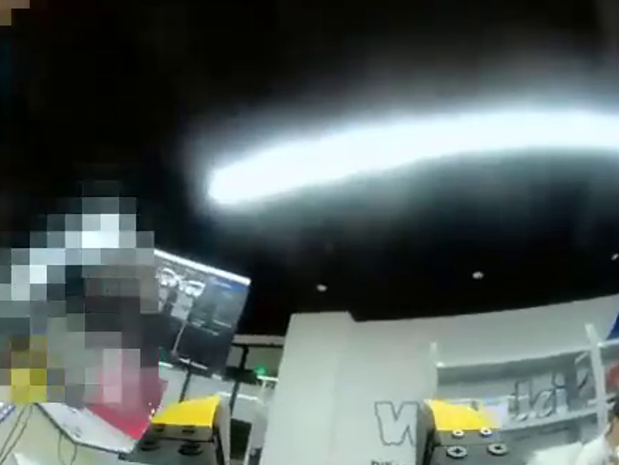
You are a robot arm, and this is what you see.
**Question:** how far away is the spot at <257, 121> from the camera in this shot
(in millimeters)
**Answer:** I'd say 1876 mm.

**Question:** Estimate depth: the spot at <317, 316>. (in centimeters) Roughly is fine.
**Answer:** That's 331 cm.

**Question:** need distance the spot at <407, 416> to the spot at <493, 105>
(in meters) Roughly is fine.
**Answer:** Looks like 2.70 m.

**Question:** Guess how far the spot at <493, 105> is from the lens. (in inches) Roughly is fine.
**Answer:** Close to 57 in.

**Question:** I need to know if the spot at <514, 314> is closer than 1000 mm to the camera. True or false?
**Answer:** False

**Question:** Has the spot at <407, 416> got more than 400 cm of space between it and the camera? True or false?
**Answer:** False

